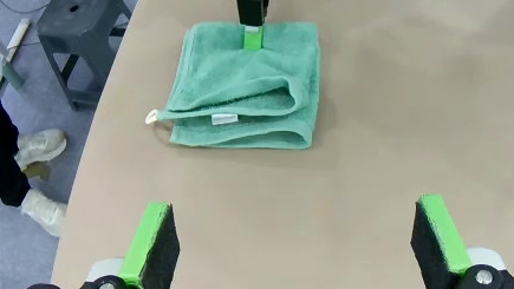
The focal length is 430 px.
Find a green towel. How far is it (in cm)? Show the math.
Pixel: (262, 91)
Edge pixels: (174, 85), (318, 85)
Span in the image = 318 - 174 = 144 px
Actual span ≈ 17.9 cm
Distance = focal length · actual span / span in the image = 430 · 17.9 / 144 = 53.5 cm
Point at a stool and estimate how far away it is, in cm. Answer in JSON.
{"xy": [76, 25], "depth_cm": 129.9}
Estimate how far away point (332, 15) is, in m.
0.590
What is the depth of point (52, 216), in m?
1.250
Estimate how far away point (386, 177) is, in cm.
44.7
